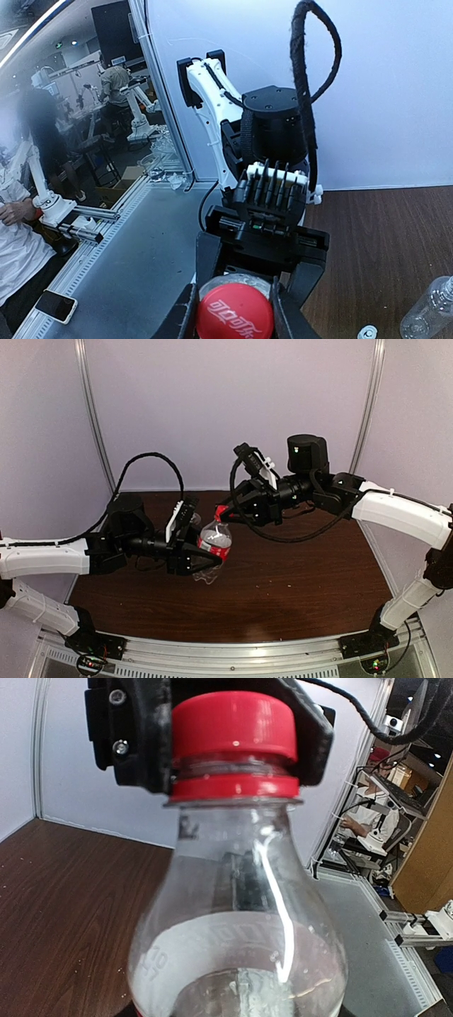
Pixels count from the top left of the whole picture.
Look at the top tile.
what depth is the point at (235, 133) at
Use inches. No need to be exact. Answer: Looks like 12 in.
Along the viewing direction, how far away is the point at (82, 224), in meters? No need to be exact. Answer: Maybe 0.76 m.
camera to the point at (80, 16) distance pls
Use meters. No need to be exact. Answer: That's 2.94 m.
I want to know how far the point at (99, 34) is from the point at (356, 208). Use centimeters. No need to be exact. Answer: Close to 94 cm.
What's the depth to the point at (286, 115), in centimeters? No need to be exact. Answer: It's roughly 19 cm from the lens.
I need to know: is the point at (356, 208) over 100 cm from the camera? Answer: No.
